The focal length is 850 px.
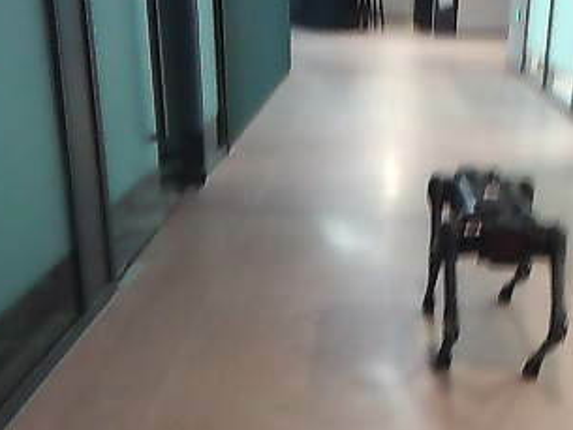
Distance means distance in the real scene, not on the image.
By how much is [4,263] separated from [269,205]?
1815mm

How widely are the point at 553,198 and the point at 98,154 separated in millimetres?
2164

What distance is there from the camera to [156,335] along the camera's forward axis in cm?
252.4

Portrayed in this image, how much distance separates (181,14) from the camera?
12.367 ft

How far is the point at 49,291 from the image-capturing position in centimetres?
237.5

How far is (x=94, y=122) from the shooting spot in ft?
8.59

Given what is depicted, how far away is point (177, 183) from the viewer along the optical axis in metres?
3.92

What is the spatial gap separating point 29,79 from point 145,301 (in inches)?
33.77

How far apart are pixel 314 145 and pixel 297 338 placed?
2610 millimetres

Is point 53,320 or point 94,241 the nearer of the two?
point 53,320

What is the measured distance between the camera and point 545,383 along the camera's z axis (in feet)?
7.16

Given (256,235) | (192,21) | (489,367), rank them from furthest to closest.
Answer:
(192,21) > (256,235) > (489,367)

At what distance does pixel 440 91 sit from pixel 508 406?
4477 millimetres

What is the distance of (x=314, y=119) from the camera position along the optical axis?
5552 millimetres

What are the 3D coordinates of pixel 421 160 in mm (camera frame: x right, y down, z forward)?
(729, -294, 4585)

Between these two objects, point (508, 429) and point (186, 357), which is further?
point (186, 357)

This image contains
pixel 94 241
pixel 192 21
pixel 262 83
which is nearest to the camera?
pixel 94 241

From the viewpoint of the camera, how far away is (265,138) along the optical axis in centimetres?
515.7

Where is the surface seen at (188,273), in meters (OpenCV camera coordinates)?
(-0.343, 0.206, 3.025)

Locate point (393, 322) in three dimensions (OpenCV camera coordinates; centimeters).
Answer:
(32.7, 32.7, 257.6)

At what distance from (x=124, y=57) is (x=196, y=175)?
41.71 inches

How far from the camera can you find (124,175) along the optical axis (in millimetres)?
3084

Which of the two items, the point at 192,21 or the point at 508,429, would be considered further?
the point at 192,21
